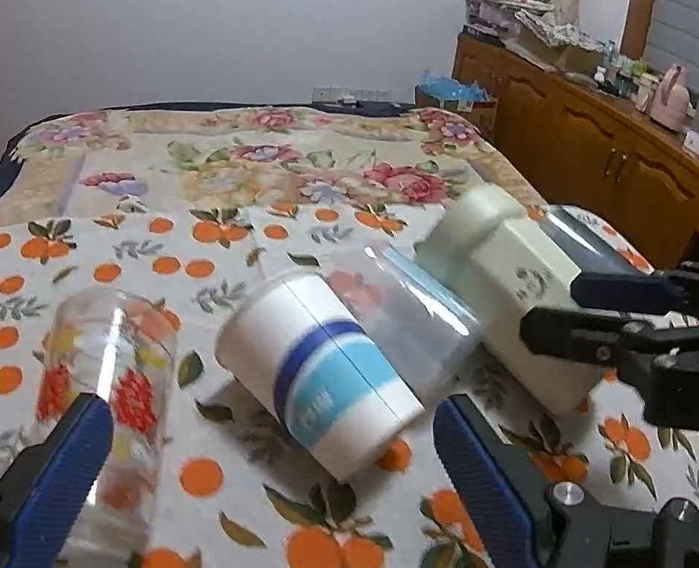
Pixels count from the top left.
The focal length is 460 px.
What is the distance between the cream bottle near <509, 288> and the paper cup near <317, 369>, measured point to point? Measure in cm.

12.2 centimeters

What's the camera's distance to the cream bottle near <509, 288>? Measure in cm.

24.4 centimeters

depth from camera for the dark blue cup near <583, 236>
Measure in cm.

31.7 centimeters

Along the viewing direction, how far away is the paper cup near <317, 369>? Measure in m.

0.187 meters

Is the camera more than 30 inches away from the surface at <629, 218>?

yes

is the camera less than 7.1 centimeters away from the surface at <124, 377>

no

